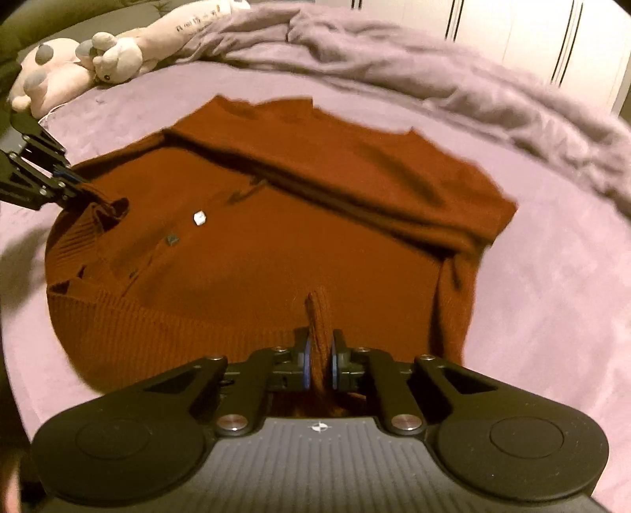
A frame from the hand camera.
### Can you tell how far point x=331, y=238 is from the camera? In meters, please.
approx. 0.236 meters

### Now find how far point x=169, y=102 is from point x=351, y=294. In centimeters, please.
approx. 54.6 centimeters

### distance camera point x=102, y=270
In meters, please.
approx. 0.167 meters

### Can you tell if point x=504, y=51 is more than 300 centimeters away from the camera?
no

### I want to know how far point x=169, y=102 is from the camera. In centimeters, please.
approx. 46.9 centimeters

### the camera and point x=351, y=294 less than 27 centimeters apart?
yes

